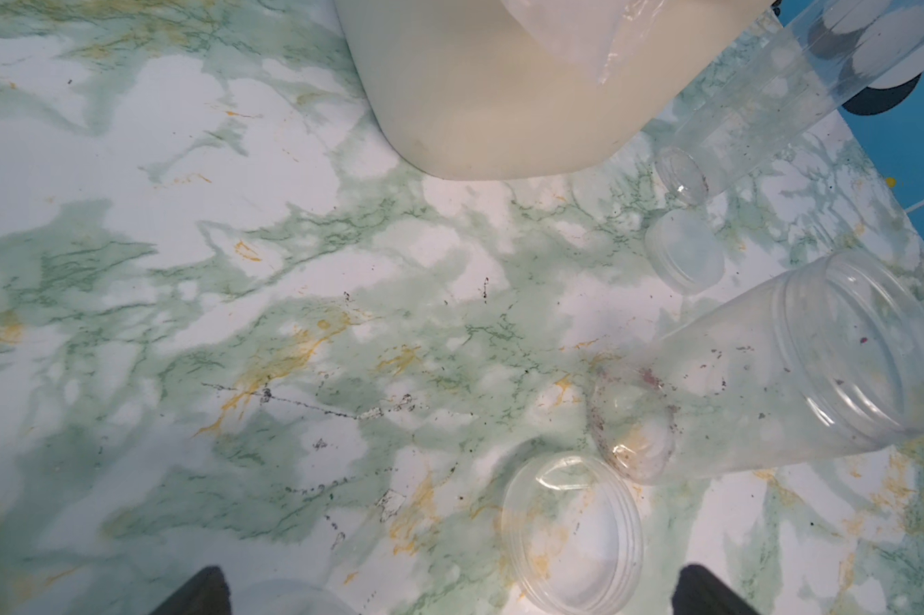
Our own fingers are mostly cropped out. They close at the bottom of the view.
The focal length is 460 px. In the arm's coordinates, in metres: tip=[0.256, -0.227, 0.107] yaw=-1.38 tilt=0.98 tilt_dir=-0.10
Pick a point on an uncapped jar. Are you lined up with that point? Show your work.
Uncapped jar: at (793, 371)
Going straight down, the gripper lands at: (345, 581)
Offset right in the image ~ 0.125 m
Offset up in the image ~ 0.059 m
Image right, in the arm's axes = (cos(yaw), sin(yaw)) = (cos(-1.38), sin(-1.38)) = (0.190, -0.982)
Image up, in the arm's axes = (-sin(yaw), cos(yaw)) = (0.982, 0.190)
Move = offset right * image right + offset up * image up = 0.125 * (0.190, -0.982) + 0.059 * (0.982, 0.190) = (0.082, -0.112) m
New position = tip + move = (0.256, -0.227) + (0.082, -0.112) = (0.338, -0.339) m
Distance to move = sqrt(0.082**2 + (-0.112)**2) = 0.139 m
Lined up (within 0.02 m)? 0.139 >= 0.02, so no
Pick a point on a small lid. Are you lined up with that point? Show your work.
Small lid: at (686, 250)
Going straight down, the gripper lands at: (345, 581)
Offset right in the image ~ 0.213 m
Offset up in the image ~ 0.185 m
Image right, in the arm's axes = (cos(yaw), sin(yaw)) = (cos(-1.38), sin(-1.38)) = (0.190, -0.982)
Image up, in the arm's axes = (-sin(yaw), cos(yaw)) = (0.982, 0.190)
Move = offset right * image right + offset up * image up = 0.213 * (0.190, -0.982) + 0.185 * (0.982, 0.190) = (0.222, -0.174) m
New position = tip + move = (0.256, -0.227) + (0.222, -0.174) = (0.478, -0.401) m
Distance to move = sqrt(0.222**2 + (-0.174)**2) = 0.282 m
Lined up (within 0.02 m)? 0.282 >= 0.02, so no
